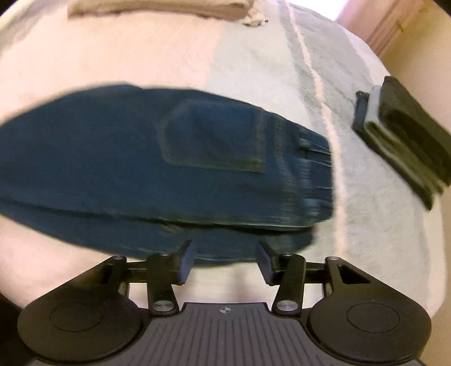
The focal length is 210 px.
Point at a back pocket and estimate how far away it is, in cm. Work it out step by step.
Position in the image: (202, 134)
Opposite edges: (156, 129), (265, 138)
Size in pixels = √((265 − 156)² + (138 − 129)²) = 109 px
True size ≈ 14.5 cm
Distance = focal length × true size ÷ size in pixels = 210 × 14.5 ÷ 109 = 27.9 cm
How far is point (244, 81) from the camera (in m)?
0.360
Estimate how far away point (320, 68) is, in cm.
45.1
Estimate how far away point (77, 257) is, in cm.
19.4
